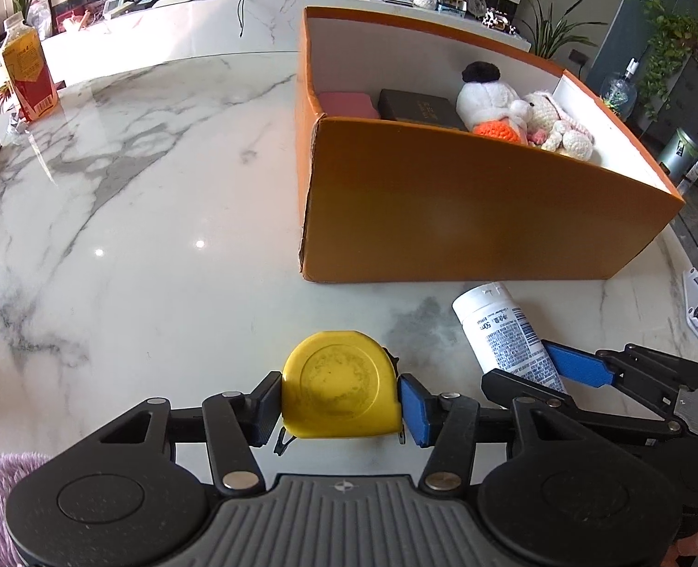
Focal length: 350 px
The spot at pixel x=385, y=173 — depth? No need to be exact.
about 14 centimetres

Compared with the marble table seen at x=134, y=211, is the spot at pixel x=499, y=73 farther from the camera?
yep

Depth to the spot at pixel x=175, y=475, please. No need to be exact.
about 5 centimetres

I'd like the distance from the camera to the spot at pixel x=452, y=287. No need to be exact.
about 23 centimetres

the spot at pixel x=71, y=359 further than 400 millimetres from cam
nope

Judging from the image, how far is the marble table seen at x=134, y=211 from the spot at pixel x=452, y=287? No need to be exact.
about 25 centimetres

